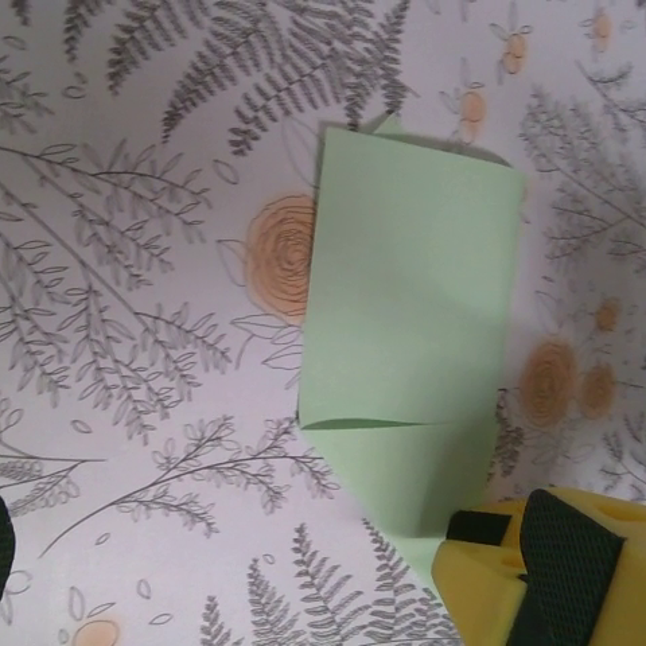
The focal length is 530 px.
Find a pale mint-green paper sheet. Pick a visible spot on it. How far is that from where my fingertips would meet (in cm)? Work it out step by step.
Where the fingertips would meet: pixel (265, 515), depth ≈ 9.4 cm
Pale mint-green paper sheet: pixel (413, 265), depth ≈ 19.6 cm
Ahead = object depth - fingertip depth = 19.6 - 9.4 = 10.2 cm
Right of the fingertips ≈ 5.8 cm
Down from the fingertips ≈ -5.6 cm
Distance = sqrt(ahead^2 + right^2 + down^2) = sqrt(10.2^2 + 5.8^2 + (-5.6)^2) = 13.0 cm
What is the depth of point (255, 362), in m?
0.168
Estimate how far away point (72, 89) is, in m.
0.135
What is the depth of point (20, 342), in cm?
13.5
